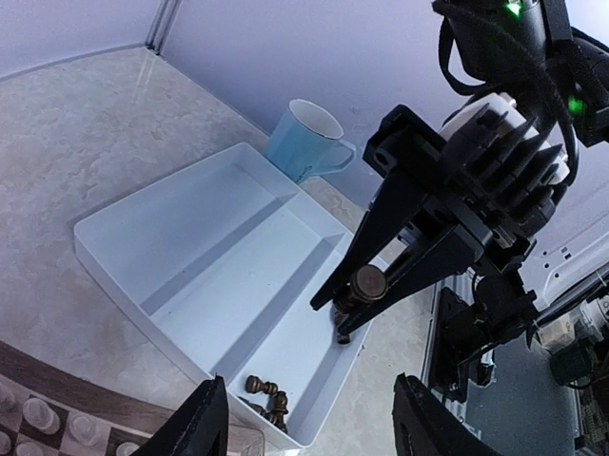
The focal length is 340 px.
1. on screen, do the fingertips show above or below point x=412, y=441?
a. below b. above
b
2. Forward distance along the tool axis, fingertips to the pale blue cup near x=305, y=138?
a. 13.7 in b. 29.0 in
a
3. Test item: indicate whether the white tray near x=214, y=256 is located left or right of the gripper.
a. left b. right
a
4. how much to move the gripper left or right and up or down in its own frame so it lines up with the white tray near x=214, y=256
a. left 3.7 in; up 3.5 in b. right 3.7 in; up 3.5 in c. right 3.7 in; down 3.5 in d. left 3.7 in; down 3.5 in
d
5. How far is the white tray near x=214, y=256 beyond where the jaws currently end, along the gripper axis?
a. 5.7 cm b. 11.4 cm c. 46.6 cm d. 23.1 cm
d
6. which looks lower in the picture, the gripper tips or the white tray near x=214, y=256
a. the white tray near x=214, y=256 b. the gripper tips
b
